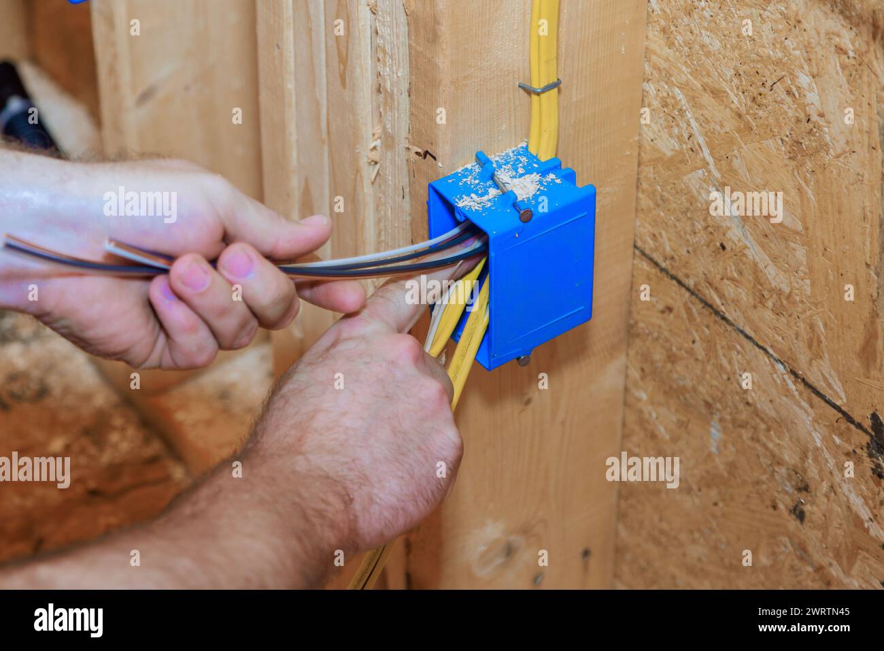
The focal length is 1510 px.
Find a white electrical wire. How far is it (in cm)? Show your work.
Position in the image: (389, 253)
Edge pixels: (298, 265), (469, 224)
Apparent span = √((469 - 298)² + (265 - 224)²) = 176 px
True span ≈ 10.9 cm
Depth = focal length · true span / apparent span = 1510 · 10.9 / 176 = 93.5 cm
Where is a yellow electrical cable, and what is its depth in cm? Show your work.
Position in the image: (468, 344)
Edge pixels: (451, 409), (487, 279)
Apparent span = √((487 - 451)² + (409 - 279)²) = 135 px
True span ≈ 8.7 cm
Depth = focal length · true span / apparent span = 1510 · 8.7 / 135 = 97.3 cm
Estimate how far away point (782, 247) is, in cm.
98.1
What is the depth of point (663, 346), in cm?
110.9
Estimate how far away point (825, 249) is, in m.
0.956
